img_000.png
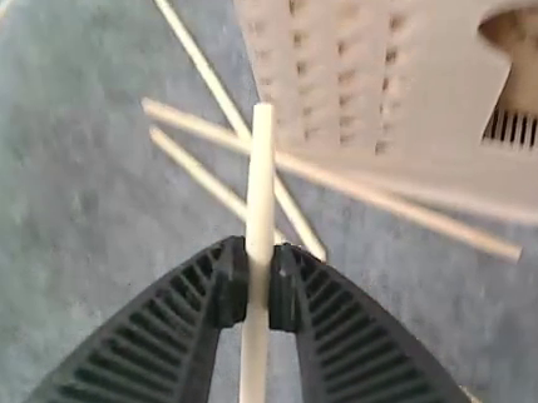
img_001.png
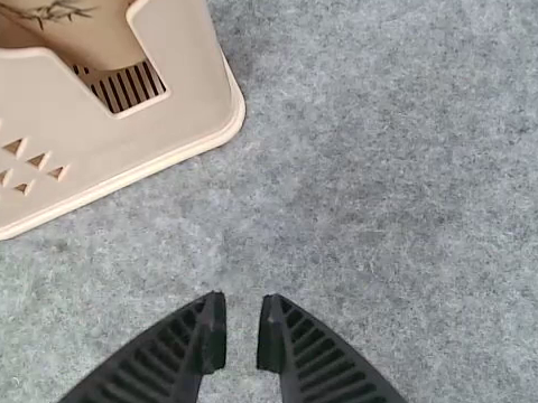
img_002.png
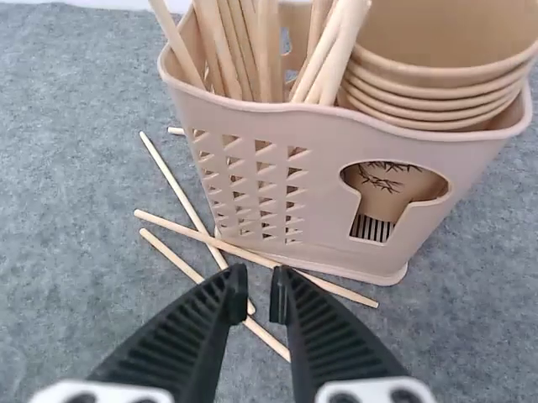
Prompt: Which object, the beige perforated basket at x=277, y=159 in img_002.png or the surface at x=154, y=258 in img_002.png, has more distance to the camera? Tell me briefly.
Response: the surface at x=154, y=258 in img_002.png

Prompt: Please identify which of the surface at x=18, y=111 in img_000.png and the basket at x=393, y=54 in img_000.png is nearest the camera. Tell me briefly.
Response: The basket at x=393, y=54 in img_000.png is closer.

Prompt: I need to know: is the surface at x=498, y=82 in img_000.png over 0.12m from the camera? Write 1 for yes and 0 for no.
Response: 1

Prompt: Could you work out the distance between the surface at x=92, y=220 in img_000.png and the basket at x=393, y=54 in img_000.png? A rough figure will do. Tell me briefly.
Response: It comes to 0.17m.

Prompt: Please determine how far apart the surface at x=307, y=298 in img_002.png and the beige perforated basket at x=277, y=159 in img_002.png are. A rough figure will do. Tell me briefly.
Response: approx 0.08m

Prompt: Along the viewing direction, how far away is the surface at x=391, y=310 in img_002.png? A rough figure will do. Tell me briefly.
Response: The surface at x=391, y=310 in img_002.png sits about 0.26m away.

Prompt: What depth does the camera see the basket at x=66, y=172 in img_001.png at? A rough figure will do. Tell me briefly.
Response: Around 0.22m.

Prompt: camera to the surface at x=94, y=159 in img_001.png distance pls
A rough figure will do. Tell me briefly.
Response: That's 0.22m.

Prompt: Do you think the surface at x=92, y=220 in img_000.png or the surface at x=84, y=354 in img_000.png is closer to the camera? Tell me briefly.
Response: The surface at x=84, y=354 in img_000.png is nearer.

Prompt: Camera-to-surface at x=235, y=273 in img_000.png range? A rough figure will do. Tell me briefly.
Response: The depth is 0.12m.

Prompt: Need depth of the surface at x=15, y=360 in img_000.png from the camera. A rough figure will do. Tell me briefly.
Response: 0.25m, roughly.

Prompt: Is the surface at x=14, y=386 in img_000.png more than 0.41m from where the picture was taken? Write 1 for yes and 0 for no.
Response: 0

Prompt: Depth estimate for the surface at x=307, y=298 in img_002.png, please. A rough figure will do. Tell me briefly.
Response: It's roughly 0.11m from the lens.

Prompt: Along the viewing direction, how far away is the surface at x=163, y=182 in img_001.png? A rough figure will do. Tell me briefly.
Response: It's 0.24m away.

